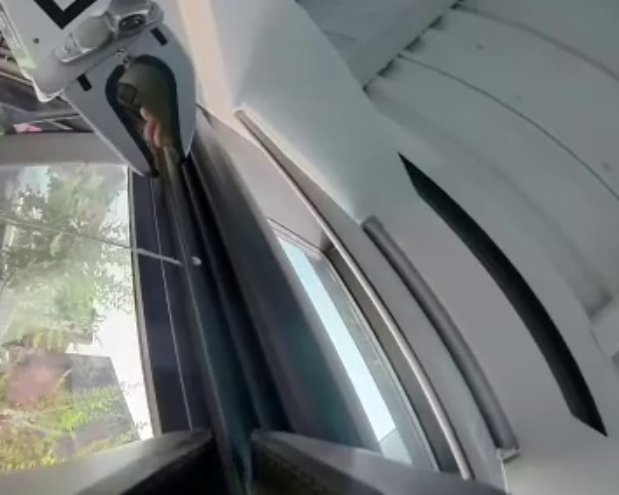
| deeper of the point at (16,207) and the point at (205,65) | point at (205,65) |
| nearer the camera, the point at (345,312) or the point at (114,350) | point at (114,350) |
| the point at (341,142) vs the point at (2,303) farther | point at (341,142) |
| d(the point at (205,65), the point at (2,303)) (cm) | 43.4 |
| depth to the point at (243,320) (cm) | 13.3 |
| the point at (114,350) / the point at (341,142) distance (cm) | 61.2 |
